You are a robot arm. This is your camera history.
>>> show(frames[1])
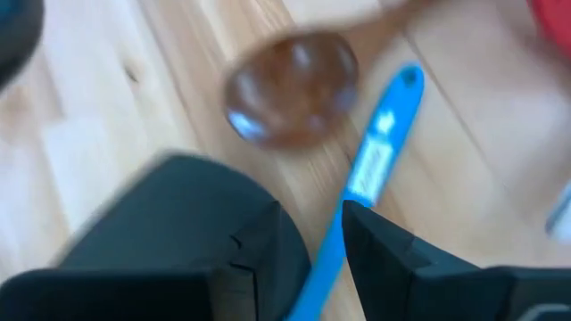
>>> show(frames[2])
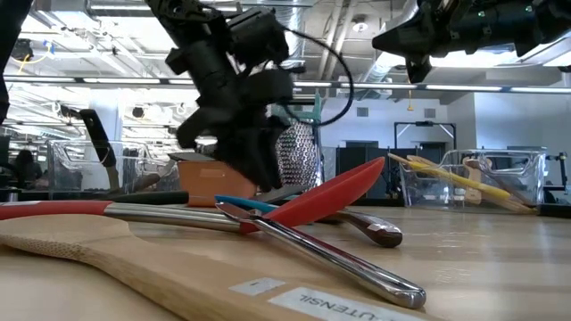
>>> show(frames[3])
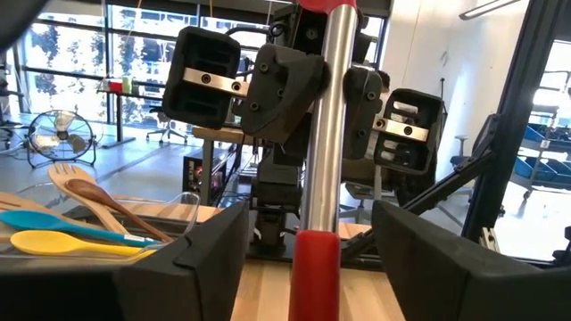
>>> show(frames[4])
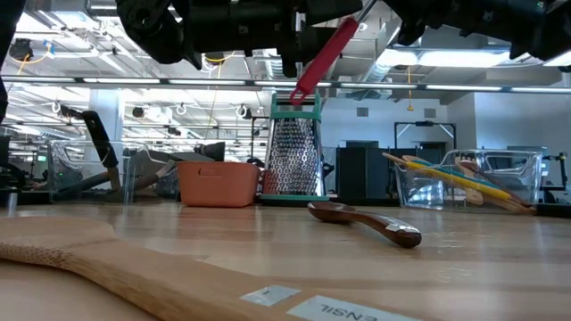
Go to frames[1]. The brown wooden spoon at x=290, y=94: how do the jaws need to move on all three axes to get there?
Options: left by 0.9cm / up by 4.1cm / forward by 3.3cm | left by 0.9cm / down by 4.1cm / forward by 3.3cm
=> left by 0.9cm / up by 4.1cm / forward by 3.3cm
